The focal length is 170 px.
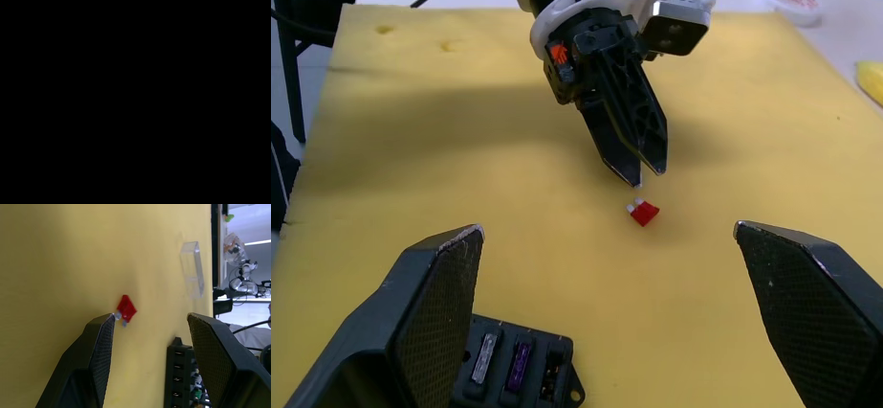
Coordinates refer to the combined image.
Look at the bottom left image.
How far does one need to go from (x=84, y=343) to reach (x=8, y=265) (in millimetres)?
43

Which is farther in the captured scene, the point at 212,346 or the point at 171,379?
the point at 171,379

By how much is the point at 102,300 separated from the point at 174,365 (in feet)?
0.46

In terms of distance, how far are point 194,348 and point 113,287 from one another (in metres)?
0.07

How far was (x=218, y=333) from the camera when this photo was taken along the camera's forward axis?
68 millimetres

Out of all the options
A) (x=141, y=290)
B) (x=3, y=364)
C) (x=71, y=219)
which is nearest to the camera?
(x=3, y=364)

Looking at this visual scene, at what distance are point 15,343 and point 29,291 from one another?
0.87 inches

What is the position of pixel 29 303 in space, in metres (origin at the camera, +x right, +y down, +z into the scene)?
(-0.046, -0.001, 0.071)

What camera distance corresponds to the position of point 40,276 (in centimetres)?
7.5

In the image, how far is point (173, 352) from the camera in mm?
206

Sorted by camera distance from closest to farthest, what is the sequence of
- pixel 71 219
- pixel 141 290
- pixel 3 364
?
pixel 3 364 < pixel 71 219 < pixel 141 290

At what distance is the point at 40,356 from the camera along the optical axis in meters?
0.07

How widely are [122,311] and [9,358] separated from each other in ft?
0.23

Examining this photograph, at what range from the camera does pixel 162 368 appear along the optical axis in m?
0.20

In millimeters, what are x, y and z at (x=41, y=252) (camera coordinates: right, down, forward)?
(-43, -25, 75)

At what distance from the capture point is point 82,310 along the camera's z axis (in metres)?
0.09

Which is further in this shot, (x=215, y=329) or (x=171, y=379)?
(x=171, y=379)

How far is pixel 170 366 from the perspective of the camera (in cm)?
20.4

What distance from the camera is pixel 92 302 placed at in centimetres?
10.0

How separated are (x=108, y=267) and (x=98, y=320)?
0.165 feet

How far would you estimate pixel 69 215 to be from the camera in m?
0.09

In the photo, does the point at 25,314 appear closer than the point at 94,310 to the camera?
Yes

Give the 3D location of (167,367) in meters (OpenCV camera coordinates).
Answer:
(0.039, 0.076, 0.206)
